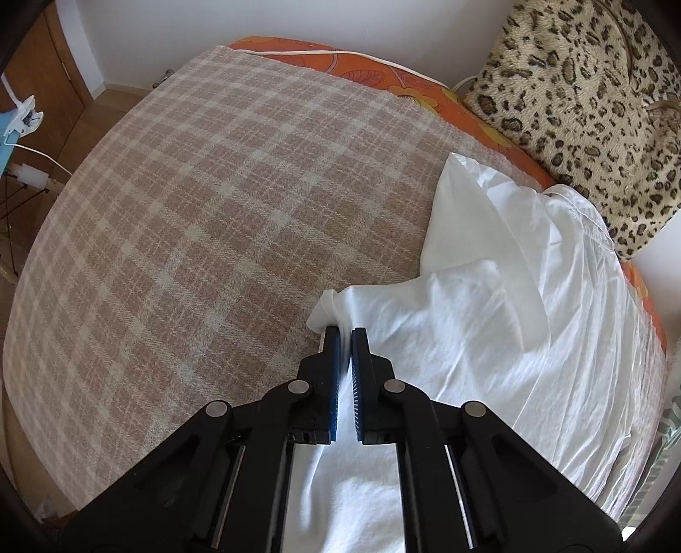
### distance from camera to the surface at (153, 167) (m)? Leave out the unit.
0.170

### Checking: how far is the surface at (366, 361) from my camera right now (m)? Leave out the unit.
0.094

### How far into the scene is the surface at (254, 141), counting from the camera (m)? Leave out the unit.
0.189

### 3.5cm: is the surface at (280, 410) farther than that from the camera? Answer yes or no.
Yes.

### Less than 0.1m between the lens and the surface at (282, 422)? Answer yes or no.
Yes.

